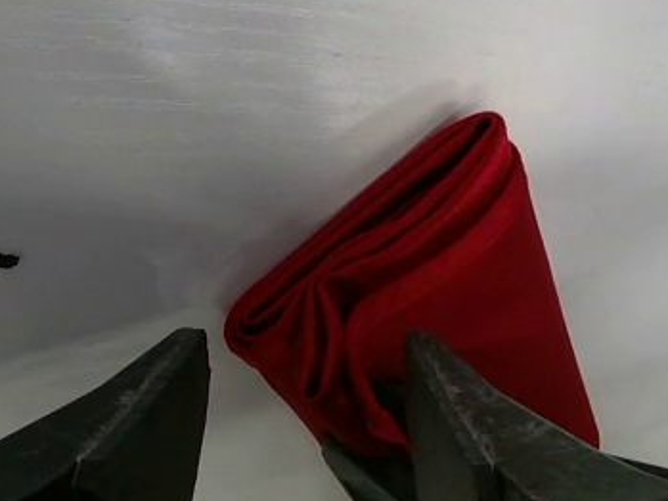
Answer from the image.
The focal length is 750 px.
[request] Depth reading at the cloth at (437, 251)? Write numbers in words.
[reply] eighteen centimetres
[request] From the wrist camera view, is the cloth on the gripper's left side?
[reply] no
